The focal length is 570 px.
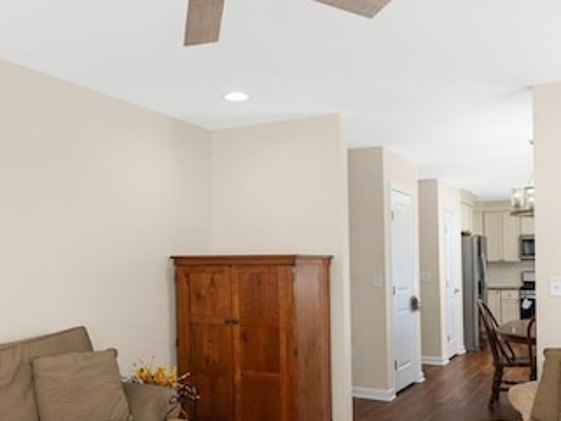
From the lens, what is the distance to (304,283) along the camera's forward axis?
4012 millimetres

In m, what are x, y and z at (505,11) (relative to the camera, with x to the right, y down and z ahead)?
(1.01, -0.88, 2.68)

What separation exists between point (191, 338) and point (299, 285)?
3.06 ft

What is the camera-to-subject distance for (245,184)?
474cm

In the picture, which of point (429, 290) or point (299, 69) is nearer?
point (299, 69)

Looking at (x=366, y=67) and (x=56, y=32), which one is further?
(x=366, y=67)

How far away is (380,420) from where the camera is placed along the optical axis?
4.65 meters

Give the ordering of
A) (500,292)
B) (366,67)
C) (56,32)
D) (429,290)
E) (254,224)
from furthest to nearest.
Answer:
(500,292), (429,290), (254,224), (366,67), (56,32)

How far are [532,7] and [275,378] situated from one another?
264 centimetres

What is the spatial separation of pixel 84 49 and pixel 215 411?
8.37ft

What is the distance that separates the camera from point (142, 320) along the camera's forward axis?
4.02m

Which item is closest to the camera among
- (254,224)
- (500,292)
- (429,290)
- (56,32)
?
(56,32)

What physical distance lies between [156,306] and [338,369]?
146 centimetres

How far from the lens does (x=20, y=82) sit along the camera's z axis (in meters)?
3.32

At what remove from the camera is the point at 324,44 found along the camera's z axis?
3.07 metres

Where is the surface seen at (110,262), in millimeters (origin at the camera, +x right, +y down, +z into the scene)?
(-1144, 361, 3814)

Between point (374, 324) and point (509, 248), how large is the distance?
502 cm

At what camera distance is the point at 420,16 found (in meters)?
2.73

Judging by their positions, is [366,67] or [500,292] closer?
[366,67]

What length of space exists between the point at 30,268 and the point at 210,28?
1.88 metres

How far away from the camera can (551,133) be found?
3.70 metres

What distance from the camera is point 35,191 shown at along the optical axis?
3.35 m

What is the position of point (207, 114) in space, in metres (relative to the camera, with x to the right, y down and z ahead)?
(-0.56, -0.71, 4.42)
